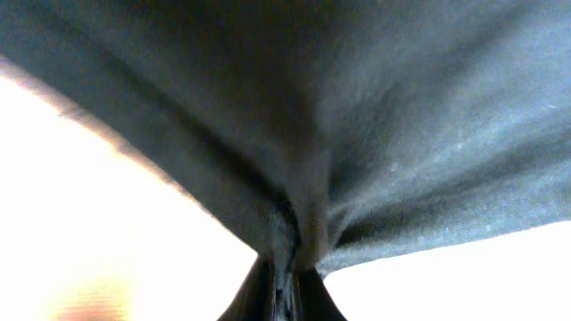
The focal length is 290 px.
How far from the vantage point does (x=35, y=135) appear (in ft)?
0.280

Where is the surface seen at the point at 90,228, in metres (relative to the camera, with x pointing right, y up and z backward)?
(-0.078, -0.027, -0.114)

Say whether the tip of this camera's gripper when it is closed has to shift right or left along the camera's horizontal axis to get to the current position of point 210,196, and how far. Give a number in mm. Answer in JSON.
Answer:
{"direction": "left", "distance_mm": 26}

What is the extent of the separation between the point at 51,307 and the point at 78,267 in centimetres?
5.2

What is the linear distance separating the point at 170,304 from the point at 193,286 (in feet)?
0.091

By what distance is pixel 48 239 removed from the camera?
0.119m

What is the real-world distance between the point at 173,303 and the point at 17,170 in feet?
0.335

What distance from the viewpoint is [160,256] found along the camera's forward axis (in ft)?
0.408

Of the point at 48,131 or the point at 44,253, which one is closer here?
the point at 48,131

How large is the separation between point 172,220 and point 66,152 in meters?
0.040

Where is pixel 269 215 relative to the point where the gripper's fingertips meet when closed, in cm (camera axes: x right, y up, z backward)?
(-0.5, 1.3, -1.4)

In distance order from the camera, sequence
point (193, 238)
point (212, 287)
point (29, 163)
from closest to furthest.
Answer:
point (29, 163), point (193, 238), point (212, 287)

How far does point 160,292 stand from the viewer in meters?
0.150

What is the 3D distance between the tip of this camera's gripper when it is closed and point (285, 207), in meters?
0.022

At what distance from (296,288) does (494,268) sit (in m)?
0.128

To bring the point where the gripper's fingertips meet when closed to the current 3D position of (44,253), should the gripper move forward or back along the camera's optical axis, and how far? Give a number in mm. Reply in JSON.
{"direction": "forward", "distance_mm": 30}

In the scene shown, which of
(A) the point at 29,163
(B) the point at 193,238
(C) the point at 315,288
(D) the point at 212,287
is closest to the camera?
(C) the point at 315,288

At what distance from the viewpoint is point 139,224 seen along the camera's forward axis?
0.360ft

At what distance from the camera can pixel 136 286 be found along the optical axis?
0.476 feet

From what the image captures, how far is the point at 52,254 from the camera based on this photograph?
126 millimetres

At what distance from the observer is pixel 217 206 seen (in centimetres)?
10.5

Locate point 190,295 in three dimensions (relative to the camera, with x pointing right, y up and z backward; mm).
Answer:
(-51, -70, -151)

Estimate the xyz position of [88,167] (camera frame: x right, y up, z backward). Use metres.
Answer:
(-0.063, -0.002, -0.092)

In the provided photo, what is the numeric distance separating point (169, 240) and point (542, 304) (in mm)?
217

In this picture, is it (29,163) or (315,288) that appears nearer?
(315,288)

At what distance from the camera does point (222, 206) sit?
0.105 m

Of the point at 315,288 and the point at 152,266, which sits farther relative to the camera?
the point at 152,266
